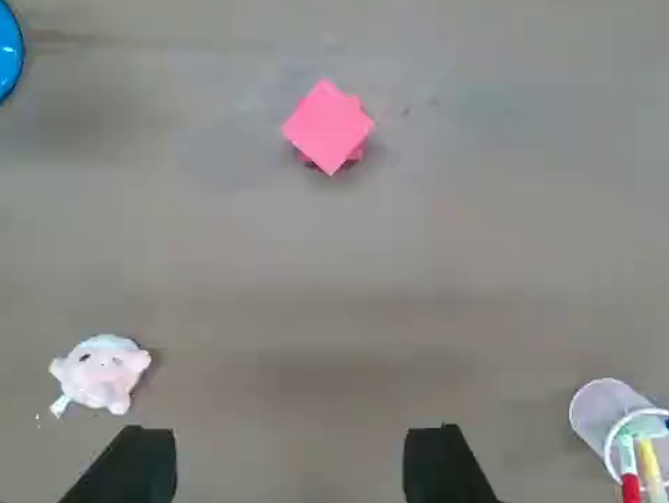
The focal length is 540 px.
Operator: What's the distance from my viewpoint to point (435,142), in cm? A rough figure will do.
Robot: Roughly 59 centimetres.
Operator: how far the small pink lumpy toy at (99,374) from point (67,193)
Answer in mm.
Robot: It comes to 204 millimetres.
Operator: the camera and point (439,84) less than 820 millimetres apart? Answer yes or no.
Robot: Yes.
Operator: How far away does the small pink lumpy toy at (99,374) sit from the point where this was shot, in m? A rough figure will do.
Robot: The small pink lumpy toy at (99,374) sits about 0.57 metres away.
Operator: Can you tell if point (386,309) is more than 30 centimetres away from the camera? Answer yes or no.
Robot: Yes.
